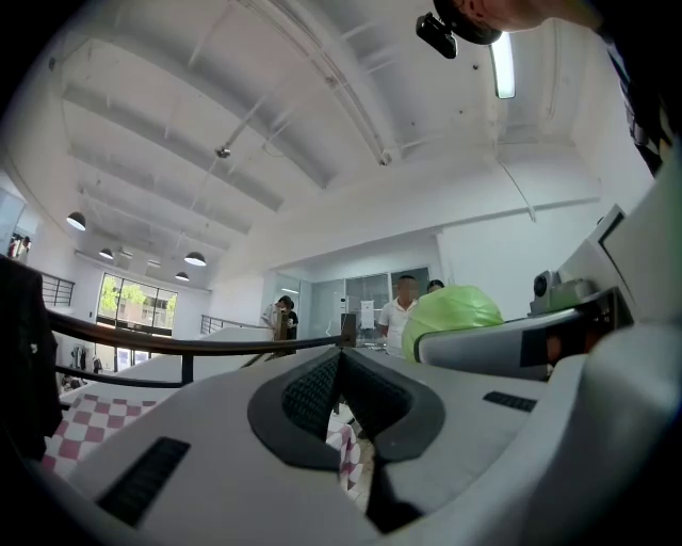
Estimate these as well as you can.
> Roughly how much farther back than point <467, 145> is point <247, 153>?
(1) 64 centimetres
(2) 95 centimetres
1
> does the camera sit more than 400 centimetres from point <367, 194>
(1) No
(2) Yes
1
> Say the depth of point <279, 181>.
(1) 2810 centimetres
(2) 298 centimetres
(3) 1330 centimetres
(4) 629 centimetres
2
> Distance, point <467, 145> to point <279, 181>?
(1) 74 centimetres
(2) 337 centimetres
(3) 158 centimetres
2
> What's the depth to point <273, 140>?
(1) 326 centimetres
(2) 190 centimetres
2
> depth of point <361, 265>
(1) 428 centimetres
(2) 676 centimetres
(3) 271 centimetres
1
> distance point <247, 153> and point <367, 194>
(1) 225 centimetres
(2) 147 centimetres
1
